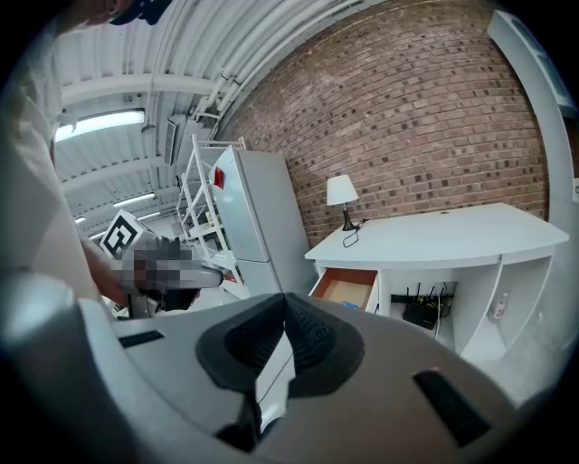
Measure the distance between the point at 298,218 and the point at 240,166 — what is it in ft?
2.225

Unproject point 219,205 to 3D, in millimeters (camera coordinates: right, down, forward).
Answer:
(-607, -204, 1123)

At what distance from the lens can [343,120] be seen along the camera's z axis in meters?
0.844

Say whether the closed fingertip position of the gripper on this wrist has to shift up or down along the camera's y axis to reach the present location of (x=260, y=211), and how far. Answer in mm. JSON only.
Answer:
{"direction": "up", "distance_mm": 172}

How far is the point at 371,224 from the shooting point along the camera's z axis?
0.858m

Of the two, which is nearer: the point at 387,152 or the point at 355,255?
the point at 355,255

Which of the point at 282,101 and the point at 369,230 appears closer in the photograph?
the point at 369,230

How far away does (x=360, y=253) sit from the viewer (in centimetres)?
53.4

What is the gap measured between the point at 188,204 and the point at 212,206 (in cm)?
104.8

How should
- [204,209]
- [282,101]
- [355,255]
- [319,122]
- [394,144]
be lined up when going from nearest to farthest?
[355,255] < [394,144] < [319,122] < [282,101] < [204,209]

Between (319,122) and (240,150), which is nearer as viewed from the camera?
(240,150)

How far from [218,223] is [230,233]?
8.75 inches

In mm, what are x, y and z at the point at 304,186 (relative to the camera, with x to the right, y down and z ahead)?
(152, -400, 1261)

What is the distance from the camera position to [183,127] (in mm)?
1431

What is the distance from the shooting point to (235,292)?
1564 mm

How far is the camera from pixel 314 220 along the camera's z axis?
4.285ft

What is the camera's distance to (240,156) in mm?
860

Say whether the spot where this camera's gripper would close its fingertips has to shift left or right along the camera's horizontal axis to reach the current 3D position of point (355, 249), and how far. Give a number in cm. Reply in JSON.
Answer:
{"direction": "right", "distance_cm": 31.3}

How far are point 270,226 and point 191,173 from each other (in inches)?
60.85

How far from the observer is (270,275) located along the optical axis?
3.184ft

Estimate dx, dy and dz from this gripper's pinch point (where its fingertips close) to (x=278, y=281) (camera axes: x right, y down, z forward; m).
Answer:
(-0.070, 0.349, 0.893)

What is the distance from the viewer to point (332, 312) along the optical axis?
0.223ft

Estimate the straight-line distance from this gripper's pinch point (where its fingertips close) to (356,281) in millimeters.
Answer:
708

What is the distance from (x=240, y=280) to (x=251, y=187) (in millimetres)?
957

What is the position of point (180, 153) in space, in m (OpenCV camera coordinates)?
(-1.974, -1.369, 1.936)

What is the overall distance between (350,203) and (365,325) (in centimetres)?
111.2

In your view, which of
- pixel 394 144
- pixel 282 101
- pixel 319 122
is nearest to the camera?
pixel 394 144
